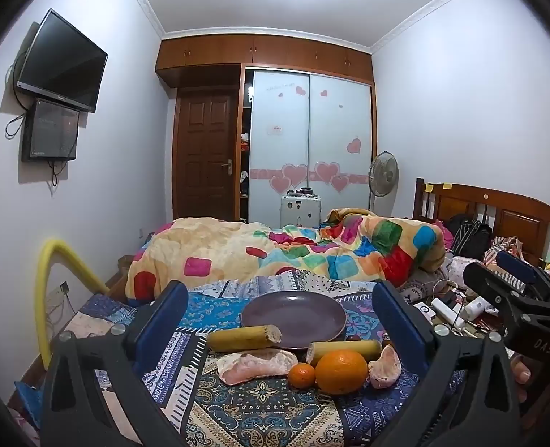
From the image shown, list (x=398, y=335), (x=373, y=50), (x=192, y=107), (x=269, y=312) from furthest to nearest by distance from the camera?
(x=192, y=107)
(x=373, y=50)
(x=269, y=312)
(x=398, y=335)

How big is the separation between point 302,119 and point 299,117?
0.04m

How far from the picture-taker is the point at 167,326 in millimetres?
84

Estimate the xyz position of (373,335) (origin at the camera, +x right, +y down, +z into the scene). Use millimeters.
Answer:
(174, 202, 333)

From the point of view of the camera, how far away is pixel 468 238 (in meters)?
0.86

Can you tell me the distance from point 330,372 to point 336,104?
2.50 m

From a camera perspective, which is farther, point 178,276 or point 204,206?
point 204,206

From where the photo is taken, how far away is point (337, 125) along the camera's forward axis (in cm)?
217.8

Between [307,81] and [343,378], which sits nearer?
[343,378]

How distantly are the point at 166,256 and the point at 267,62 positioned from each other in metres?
2.20

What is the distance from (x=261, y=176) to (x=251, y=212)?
0.38 meters

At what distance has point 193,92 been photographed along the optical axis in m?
2.45

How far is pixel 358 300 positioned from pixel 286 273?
251 millimetres

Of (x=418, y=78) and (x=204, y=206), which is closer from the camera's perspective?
(x=418, y=78)

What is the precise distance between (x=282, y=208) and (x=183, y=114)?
1.91m

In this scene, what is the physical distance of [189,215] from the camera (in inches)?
109.63

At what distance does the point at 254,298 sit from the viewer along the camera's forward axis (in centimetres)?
44.7

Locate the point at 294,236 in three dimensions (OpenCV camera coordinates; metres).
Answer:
(0.109, 0.072, 1.229)

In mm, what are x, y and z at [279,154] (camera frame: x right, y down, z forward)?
(44, -711, 2205)

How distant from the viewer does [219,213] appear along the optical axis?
2802mm

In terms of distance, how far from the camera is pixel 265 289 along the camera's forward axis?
2.039ft

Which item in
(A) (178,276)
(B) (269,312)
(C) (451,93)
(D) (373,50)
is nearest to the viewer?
(B) (269,312)

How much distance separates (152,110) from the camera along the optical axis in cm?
199.1
